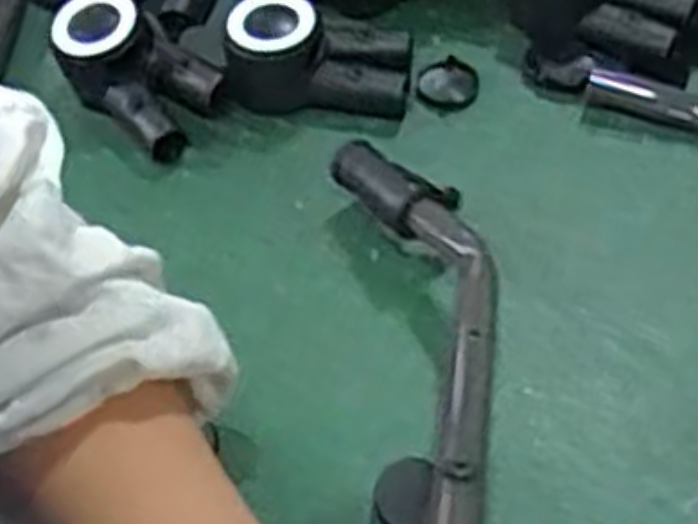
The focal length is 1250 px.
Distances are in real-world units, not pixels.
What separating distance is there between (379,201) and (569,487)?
16.5 centimetres

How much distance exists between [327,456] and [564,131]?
0.242 meters

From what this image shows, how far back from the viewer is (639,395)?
1.898 feet

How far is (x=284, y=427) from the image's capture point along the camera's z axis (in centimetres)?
57.7

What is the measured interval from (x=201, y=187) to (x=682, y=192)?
256 millimetres

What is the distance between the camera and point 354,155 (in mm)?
638

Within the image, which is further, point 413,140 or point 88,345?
point 413,140

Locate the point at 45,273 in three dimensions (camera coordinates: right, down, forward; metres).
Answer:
(-0.087, 0.003, 0.357)

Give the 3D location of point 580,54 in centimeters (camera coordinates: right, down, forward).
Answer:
(13.4, -12.0, 71.9)

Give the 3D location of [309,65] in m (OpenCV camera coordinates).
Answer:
(-0.022, -0.108, 0.681)

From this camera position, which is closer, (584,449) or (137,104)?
(584,449)

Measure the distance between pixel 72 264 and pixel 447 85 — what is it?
388 mm

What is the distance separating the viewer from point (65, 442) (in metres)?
0.349

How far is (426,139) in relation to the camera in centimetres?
69.3

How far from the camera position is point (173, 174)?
685 mm

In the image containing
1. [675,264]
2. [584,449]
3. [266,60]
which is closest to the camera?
[584,449]

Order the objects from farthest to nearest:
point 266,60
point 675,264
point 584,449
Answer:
point 266,60 → point 675,264 → point 584,449

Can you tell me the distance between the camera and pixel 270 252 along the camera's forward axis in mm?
640

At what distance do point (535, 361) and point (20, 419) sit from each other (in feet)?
1.001

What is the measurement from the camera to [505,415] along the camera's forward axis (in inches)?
22.52

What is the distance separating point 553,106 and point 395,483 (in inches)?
10.29

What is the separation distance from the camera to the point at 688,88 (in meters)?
0.681
